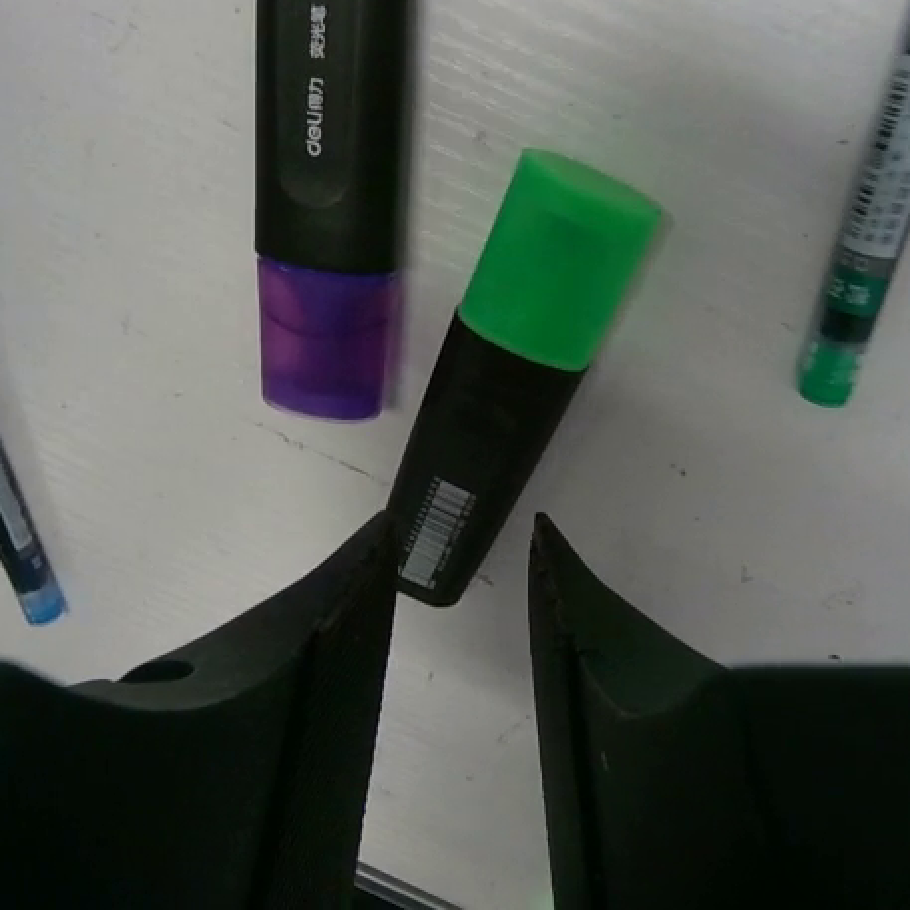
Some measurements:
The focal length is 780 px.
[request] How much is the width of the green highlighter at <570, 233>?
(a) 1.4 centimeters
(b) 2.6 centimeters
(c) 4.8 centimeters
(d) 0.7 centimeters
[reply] (b)
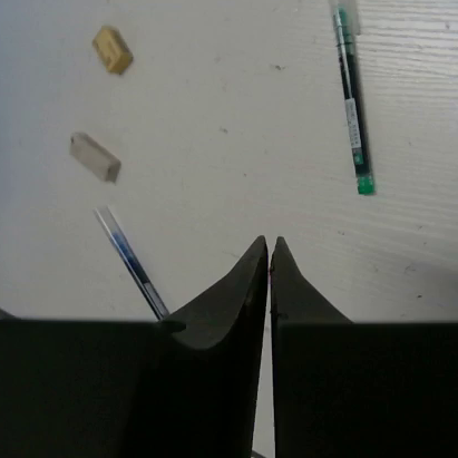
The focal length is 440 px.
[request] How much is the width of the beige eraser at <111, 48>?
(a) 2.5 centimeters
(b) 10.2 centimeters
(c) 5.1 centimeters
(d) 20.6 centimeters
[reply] (a)
